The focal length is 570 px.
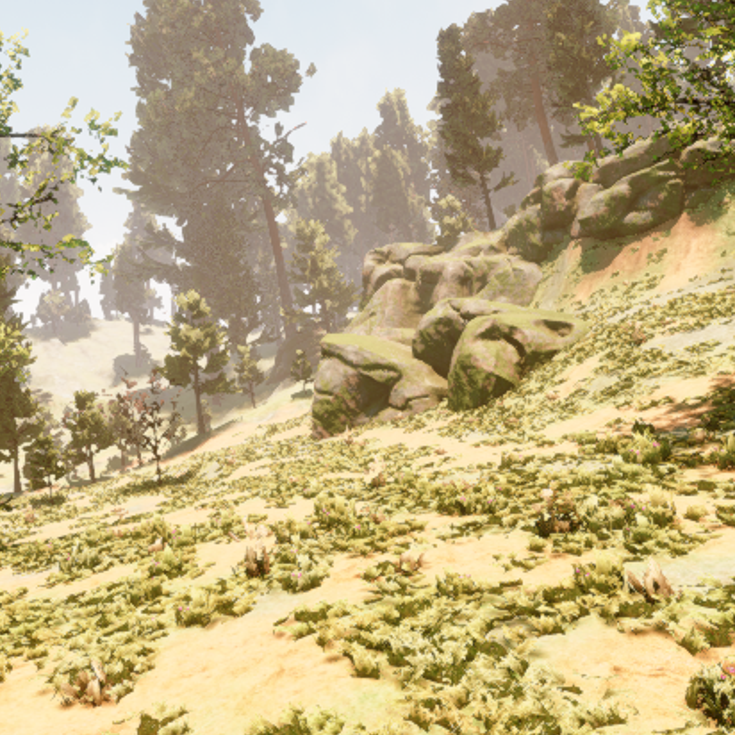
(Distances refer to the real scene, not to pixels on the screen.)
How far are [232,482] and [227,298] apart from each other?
4994cm

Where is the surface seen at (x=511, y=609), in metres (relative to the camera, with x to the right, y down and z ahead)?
(1.44, 2.49, 6.36)

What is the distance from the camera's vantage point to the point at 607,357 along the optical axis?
20.2 m

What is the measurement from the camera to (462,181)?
44.9 metres

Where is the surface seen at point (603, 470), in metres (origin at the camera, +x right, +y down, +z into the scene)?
(4.20, 1.82, 11.15)

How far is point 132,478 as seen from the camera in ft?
111

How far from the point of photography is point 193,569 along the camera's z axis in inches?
373

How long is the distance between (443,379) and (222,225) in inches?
1952

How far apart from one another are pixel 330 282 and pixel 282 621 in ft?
200

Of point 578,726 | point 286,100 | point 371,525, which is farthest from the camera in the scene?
point 286,100

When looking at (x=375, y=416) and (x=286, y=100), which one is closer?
(x=375, y=416)

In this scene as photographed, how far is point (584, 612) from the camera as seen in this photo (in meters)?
6.04

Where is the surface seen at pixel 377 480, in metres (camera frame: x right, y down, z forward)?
(0.14, 2.67, 14.00)

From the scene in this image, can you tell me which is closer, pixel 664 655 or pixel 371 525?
pixel 664 655

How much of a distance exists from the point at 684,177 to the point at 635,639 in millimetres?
27098

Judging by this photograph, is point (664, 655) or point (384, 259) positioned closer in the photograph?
point (664, 655)

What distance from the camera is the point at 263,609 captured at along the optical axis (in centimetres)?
742

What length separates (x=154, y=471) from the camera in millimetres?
36493

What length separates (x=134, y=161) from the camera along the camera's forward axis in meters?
74.3

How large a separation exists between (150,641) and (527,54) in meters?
61.2

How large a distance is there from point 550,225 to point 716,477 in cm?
2592

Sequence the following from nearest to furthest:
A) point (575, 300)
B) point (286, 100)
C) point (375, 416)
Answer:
point (375, 416), point (575, 300), point (286, 100)

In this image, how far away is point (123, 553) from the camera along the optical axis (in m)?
11.0
